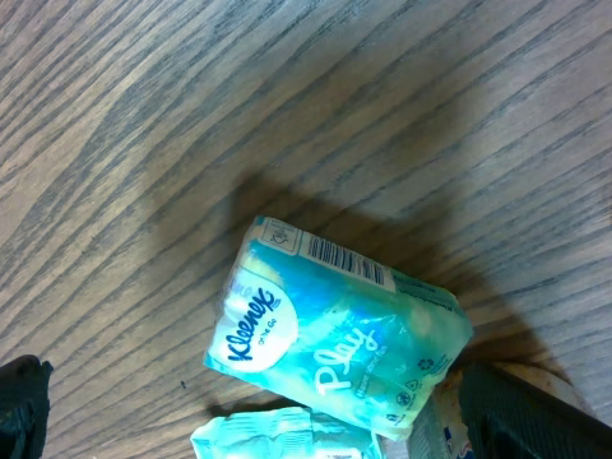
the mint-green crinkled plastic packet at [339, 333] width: 7 cm
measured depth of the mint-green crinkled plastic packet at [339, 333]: 13 cm
